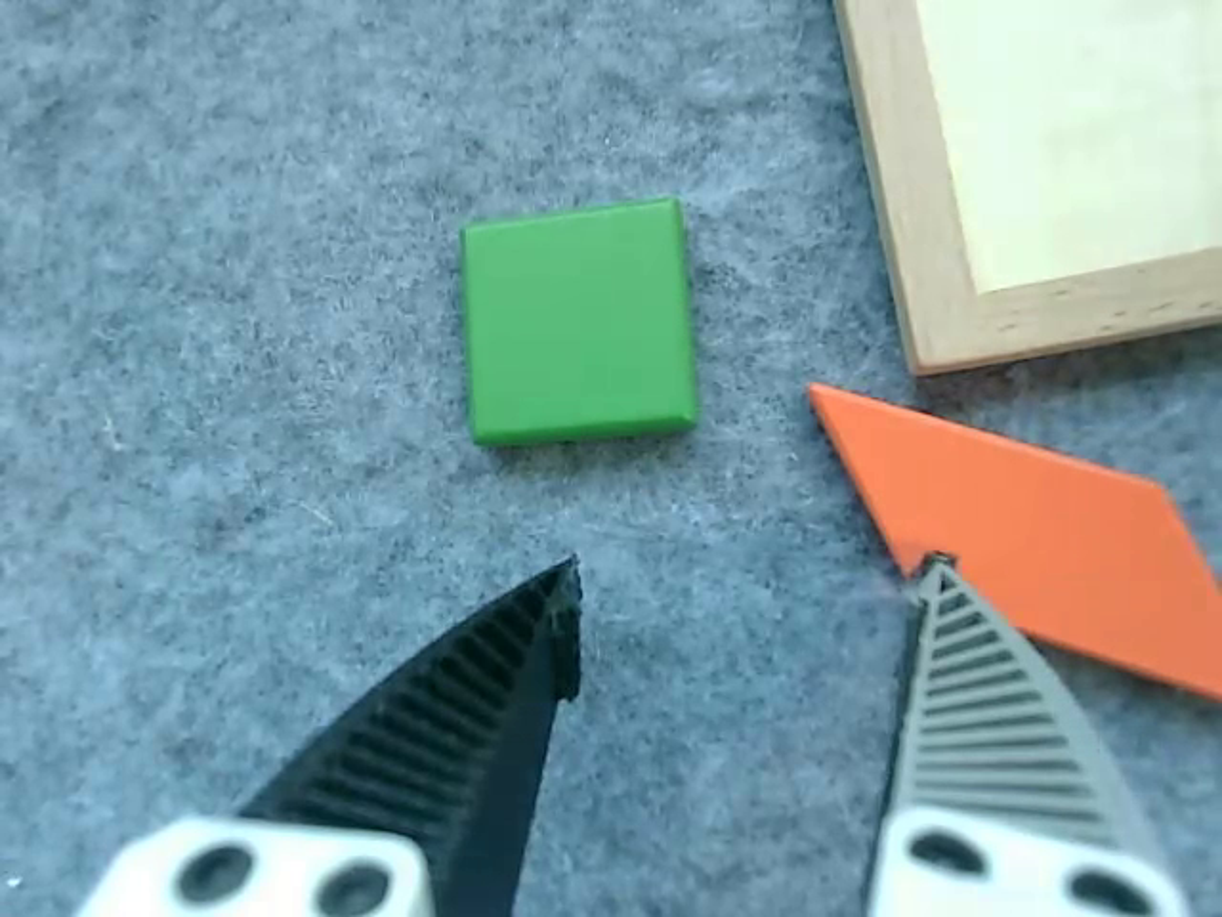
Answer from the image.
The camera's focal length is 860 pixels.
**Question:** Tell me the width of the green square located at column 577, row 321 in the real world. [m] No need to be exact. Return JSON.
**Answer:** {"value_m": 0.03}

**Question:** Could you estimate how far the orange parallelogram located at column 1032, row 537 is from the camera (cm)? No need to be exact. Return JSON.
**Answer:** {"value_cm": 12}

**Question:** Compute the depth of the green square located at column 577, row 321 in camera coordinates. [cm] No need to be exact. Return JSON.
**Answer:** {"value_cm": 13}

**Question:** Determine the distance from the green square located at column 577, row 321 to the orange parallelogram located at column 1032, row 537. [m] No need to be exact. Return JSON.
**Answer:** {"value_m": 0.07}

